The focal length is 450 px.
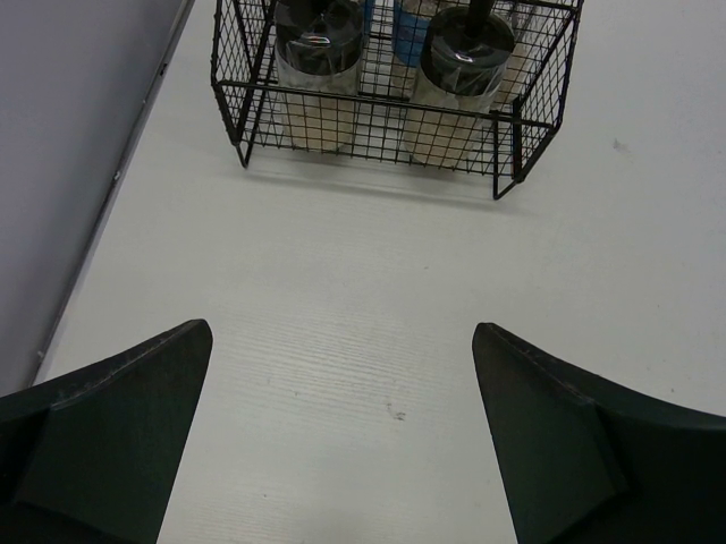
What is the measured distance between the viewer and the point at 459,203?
1.371ft

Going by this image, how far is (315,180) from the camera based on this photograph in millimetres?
422

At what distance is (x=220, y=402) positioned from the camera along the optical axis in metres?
0.35

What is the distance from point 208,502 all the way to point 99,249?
0.24 metres

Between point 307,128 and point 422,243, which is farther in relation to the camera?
point 422,243

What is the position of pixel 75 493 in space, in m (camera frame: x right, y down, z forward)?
(-0.052, 0.040, 0.081)

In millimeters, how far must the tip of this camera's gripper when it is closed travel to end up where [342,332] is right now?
227

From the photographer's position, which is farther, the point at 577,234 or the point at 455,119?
the point at 577,234

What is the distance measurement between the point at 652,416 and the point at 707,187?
48.4 cm

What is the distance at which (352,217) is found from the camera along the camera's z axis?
410mm

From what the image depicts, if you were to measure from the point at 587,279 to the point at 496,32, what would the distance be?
0.740 feet

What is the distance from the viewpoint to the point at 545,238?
1.340ft

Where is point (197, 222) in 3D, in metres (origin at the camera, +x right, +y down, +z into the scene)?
(-0.146, -0.052, 0.404)

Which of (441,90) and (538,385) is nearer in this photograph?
(538,385)

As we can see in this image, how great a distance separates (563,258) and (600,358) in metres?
0.09

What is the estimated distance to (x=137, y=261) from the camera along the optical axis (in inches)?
15.34

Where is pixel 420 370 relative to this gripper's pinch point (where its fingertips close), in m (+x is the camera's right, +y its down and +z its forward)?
(0.057, 0.058, 0.216)

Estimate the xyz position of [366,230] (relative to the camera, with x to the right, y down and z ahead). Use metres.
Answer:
(0.008, -0.044, 0.406)

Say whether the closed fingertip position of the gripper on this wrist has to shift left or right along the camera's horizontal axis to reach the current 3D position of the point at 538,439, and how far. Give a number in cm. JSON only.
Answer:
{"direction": "right", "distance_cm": 4.5}

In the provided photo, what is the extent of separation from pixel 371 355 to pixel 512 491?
0.848 feet

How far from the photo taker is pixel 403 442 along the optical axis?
1.138 feet

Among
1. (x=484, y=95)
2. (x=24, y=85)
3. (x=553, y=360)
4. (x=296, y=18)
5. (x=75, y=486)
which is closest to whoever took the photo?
(x=75, y=486)

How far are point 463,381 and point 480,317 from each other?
0.06 metres

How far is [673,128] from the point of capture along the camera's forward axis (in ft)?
1.49

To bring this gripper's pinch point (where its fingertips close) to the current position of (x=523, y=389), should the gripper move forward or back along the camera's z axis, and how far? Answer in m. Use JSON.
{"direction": "back", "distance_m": 0.046}

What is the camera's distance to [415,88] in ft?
1.09

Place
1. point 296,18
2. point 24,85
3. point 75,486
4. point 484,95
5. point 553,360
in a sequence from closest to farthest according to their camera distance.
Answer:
point 75,486 < point 553,360 < point 296,18 < point 484,95 < point 24,85
